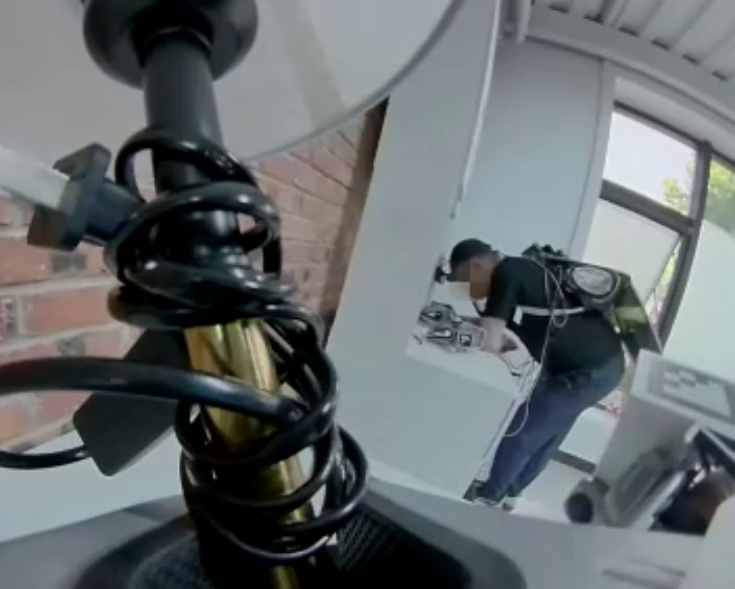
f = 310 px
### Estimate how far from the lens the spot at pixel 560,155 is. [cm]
It's about 188.0 cm away.

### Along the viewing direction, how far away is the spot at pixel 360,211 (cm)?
Looks like 112.5 cm.

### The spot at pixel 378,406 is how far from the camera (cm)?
The spot at pixel 378,406 sits about 99.0 cm away.

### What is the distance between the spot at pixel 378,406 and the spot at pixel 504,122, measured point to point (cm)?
Just about 193.4 cm.

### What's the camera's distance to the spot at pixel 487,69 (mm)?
That's 826 mm.

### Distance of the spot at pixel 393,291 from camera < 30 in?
nope

